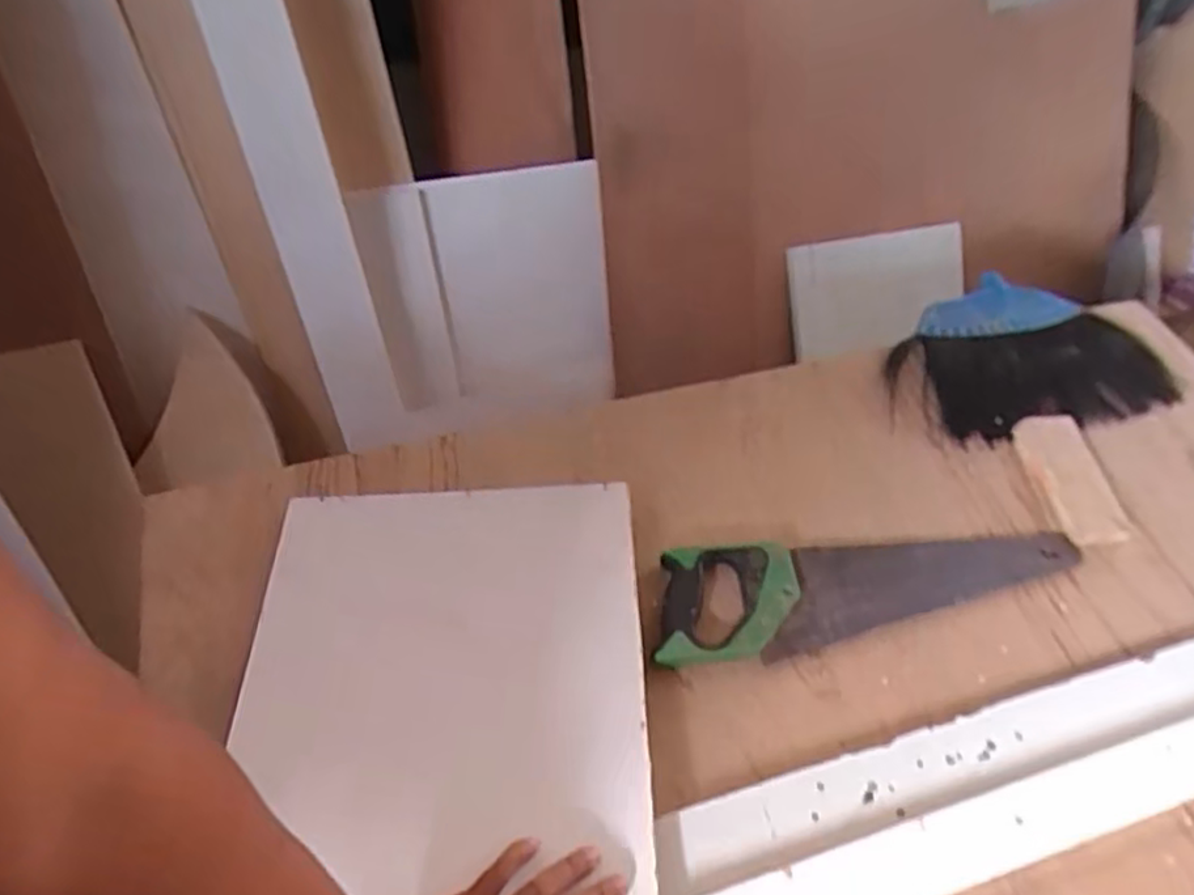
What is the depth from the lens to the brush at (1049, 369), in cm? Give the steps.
Edges: (892, 405), (1158, 356)
True size across the view ≈ 32.6 cm
Size in pixels = √((1158 - 892)² + (405 - 356)²) = 270 px
Focal length ≈ 810 px
Depth = focal length · true size / size in pixels = 810 · 32.6 / 270 = 97.8 cm
